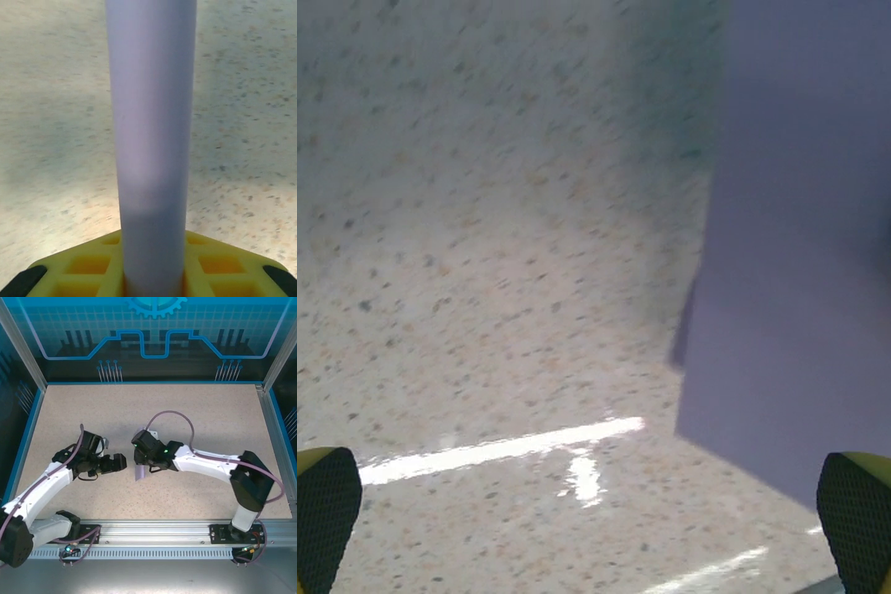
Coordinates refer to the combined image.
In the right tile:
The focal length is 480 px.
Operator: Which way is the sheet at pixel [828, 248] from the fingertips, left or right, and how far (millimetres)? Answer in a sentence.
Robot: With respect to the gripper tips, the lateral displacement of the sheet at pixel [828, 248] is 68 millimetres to the right.
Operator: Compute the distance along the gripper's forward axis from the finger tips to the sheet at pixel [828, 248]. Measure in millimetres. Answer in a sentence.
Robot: The fingertips would come level with the sheet at pixel [828, 248] after a forward move of 60 millimetres.
